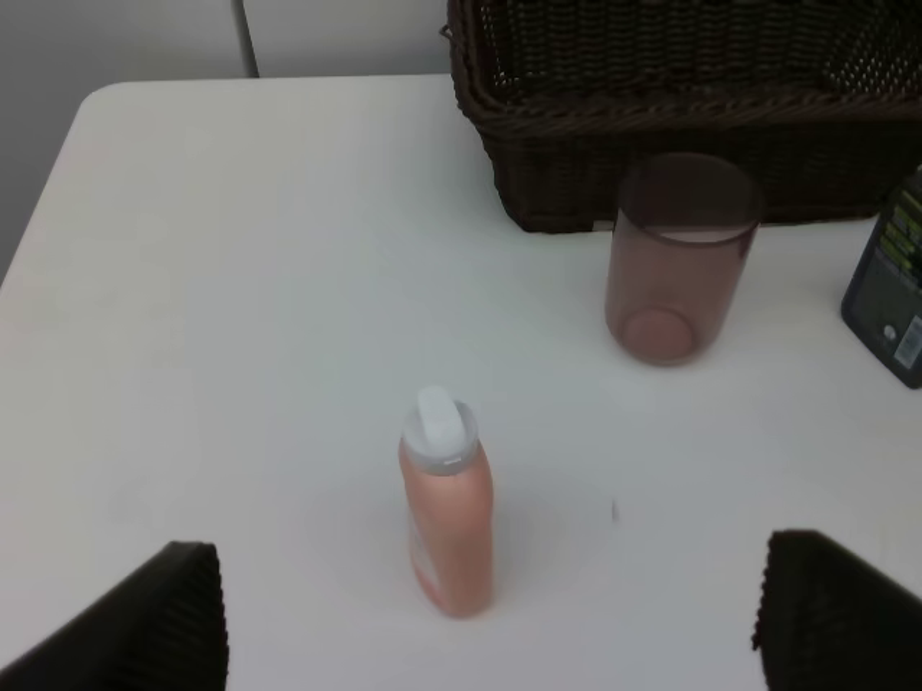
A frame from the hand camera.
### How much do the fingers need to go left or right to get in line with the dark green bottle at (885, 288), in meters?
About 0.207 meters to the right.

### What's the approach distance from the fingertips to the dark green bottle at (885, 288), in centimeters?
31.5 centimeters more.

